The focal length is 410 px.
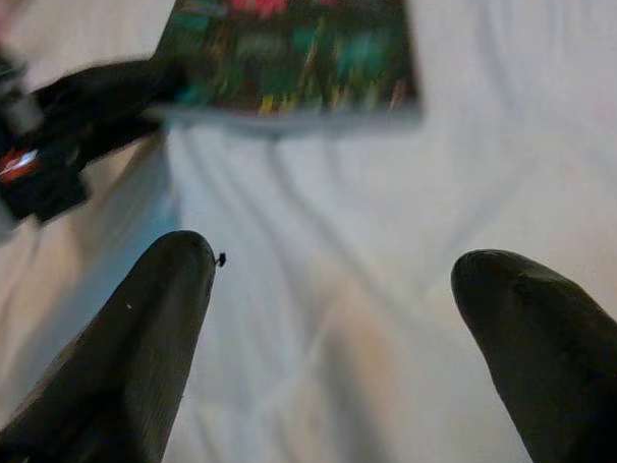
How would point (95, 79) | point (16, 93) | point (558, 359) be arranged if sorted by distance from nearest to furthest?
point (558, 359), point (16, 93), point (95, 79)

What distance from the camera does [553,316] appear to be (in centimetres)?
6.8

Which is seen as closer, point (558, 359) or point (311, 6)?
point (558, 359)

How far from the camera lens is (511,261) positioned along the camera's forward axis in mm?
85

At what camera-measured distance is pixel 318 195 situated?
0.633ft

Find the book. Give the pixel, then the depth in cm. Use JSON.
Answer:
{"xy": [295, 50], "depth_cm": 22.5}

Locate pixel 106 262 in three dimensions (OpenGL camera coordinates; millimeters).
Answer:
(-115, -17, -233)

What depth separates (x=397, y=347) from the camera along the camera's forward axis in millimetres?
153

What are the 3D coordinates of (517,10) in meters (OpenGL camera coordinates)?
(0.103, 0.109, -0.203)

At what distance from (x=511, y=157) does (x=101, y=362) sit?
16.2 centimetres

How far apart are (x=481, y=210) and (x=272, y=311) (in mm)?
95

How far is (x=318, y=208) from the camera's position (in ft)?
0.62

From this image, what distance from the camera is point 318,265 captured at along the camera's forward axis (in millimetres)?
178

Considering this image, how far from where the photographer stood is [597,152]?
15.3 centimetres

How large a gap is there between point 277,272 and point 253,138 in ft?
0.27

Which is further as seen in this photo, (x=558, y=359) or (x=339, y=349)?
(x=339, y=349)

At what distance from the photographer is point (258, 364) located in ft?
0.58

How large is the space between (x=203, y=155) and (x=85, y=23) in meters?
0.36
